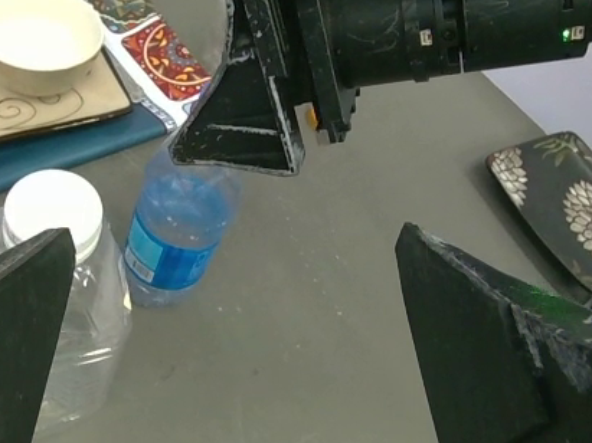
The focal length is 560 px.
Suppose a camera move to centre the bottle @ column 187, row 203 is too small. Which side of centre will the bottle @ column 187, row 203 still be on, left or right?
Answer:
left
If the white cap @ column 51, row 199 were slid straight toward the bottle @ column 187, row 203, would it move right or left across the image?
Answer:
right
With only the camera's flash as light, would the white cap @ column 51, row 199 receive more flash light than the bottle @ column 187, row 203?
Answer:
yes
